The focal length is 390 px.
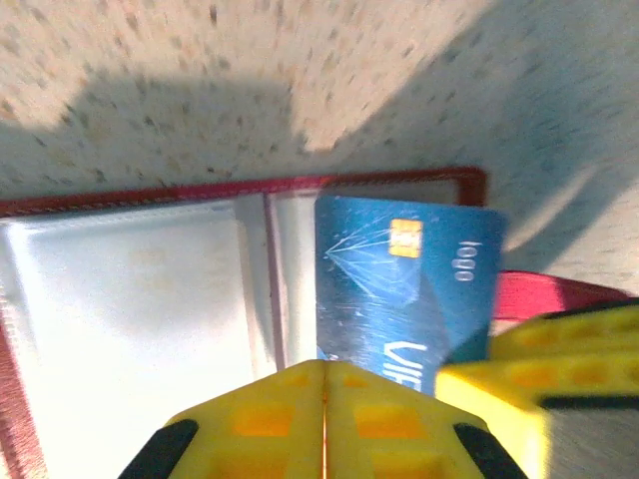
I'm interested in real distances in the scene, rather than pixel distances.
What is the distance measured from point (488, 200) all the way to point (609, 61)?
0.210 ft

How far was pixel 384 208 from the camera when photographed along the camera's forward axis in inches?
4.18

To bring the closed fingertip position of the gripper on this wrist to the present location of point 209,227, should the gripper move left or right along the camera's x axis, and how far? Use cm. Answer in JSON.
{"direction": "left", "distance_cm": 3.1}

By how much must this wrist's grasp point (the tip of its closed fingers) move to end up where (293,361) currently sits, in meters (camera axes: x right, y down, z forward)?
(-0.010, 0.006, 0.035)

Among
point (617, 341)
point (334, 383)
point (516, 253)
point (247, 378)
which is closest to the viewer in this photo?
point (334, 383)

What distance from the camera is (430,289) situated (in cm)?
10.8

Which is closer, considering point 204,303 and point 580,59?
point 204,303

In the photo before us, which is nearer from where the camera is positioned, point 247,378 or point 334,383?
point 334,383

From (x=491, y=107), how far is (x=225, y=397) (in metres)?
0.120

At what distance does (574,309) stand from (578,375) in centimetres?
3.5

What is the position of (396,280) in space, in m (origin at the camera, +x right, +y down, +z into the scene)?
(0.022, 0.012, 0.110)

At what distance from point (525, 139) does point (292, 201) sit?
0.087m

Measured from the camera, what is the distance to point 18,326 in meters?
0.102

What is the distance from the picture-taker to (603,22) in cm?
13.1

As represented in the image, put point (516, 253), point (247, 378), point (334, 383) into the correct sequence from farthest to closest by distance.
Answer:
1. point (516, 253)
2. point (247, 378)
3. point (334, 383)

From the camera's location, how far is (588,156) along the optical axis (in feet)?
0.477

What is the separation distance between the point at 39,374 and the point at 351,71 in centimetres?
12.4

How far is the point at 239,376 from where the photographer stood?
4.68 inches

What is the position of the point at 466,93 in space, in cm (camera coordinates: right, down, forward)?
(4.8, -4.7, 12.6)

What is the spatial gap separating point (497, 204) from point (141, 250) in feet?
0.392

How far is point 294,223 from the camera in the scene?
117 mm

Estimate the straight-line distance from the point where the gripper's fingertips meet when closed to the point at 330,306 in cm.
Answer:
3.3

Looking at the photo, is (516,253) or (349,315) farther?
(516,253)

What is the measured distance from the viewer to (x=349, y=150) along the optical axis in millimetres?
121

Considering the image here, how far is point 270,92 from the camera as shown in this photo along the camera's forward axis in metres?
0.111

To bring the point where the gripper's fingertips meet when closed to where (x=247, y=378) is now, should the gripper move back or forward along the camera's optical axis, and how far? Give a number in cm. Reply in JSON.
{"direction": "forward", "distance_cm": 2.7}

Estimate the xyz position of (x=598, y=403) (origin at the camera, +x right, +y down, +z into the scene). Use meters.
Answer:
(0.057, 0.034, 0.078)
